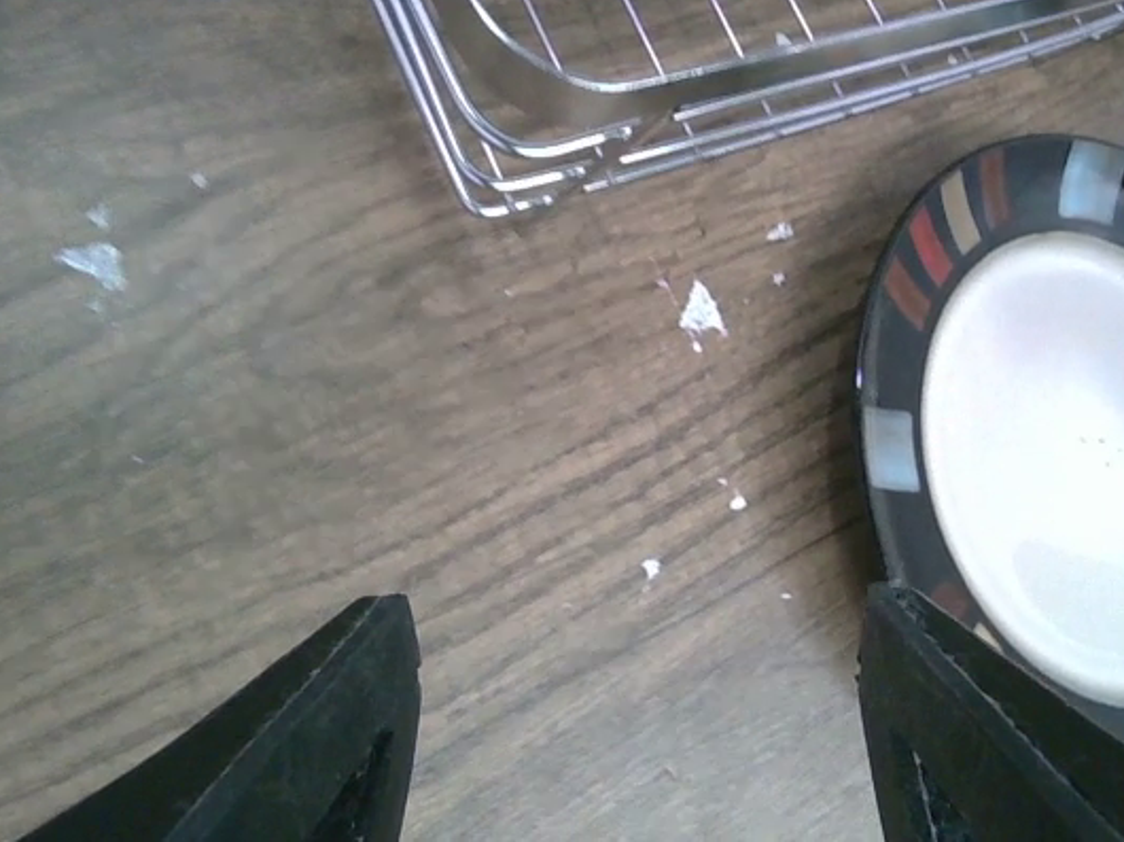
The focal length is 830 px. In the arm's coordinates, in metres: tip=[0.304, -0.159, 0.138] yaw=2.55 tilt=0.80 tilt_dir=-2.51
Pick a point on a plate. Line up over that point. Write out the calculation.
Plate: pixel (1080, 355)
Spot straight below the gripper: (475, 620)
Error right in the image ≈ 0.205 m
Error up in the image ≈ 0.085 m
Image right, in the arm's axes = (cos(yaw), sin(yaw)) = (cos(2.55), sin(2.55)) = (-0.830, 0.558)
Image up, in the arm's axes = (-sin(yaw), cos(yaw)) = (-0.558, -0.830)
Move = error right × image right + error up × image up = 0.205 × (-0.830, 0.558) + 0.085 × (-0.558, -0.830) = (-0.218, 0.044) m
Target = tip + move = (0.304, -0.159) + (-0.218, 0.044) = (0.086, -0.115) m
Length of the move = √((-0.218)² + 0.044²) = 0.222 m
Lined up before moving (within 0.02 m)? 0.222 ≥ 0.02, so no
